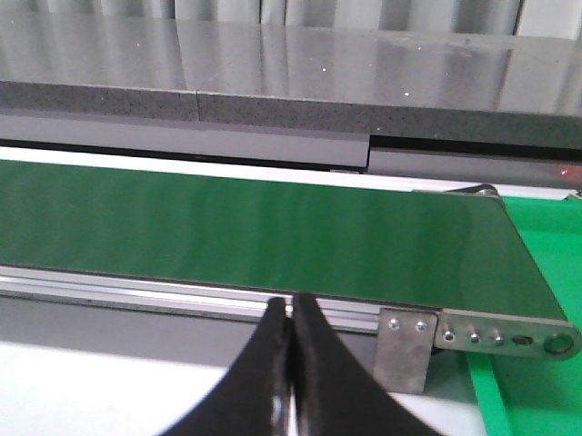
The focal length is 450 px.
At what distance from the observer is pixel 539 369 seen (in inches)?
12.52

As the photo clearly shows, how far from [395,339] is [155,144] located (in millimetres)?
455

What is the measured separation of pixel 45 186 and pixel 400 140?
0.414m

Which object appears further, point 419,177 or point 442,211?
point 419,177

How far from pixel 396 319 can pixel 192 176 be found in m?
0.229

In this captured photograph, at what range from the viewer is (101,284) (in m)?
0.294

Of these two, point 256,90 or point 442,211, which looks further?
point 256,90

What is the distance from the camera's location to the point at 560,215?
0.467 meters

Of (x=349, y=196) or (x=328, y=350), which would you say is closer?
(x=328, y=350)

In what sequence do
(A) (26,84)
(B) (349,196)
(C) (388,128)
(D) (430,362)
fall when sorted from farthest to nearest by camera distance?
(A) (26,84) → (C) (388,128) → (B) (349,196) → (D) (430,362)

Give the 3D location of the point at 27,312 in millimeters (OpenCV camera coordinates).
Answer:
(-209, 84, 363)

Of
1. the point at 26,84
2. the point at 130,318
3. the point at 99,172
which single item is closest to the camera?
the point at 130,318

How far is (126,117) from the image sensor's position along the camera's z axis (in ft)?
1.974

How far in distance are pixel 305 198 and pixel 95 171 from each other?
19.8 centimetres

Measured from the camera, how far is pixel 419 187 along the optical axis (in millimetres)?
567

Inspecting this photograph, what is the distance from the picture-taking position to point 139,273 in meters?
0.292

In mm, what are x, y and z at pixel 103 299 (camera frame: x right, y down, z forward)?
(-123, 61, 299)

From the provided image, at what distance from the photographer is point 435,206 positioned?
14.78 inches

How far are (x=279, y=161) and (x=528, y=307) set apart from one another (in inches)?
15.56

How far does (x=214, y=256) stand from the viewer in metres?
0.309

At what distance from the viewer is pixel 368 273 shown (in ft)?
0.974

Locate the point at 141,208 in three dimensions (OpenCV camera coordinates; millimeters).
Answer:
(-119, 1, 364)

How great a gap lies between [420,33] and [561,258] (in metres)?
0.734
